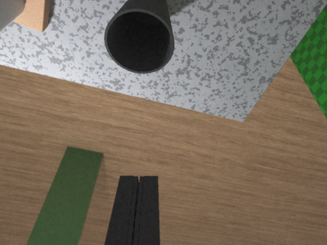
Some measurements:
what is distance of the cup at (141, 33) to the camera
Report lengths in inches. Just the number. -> 14.4
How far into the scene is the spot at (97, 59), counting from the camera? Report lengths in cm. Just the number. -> 43.3
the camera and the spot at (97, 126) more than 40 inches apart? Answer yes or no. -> Yes.
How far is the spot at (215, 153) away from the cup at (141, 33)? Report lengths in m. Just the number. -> 1.744
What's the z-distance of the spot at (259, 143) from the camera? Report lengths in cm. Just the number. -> 189.1
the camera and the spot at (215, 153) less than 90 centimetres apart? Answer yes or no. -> No.
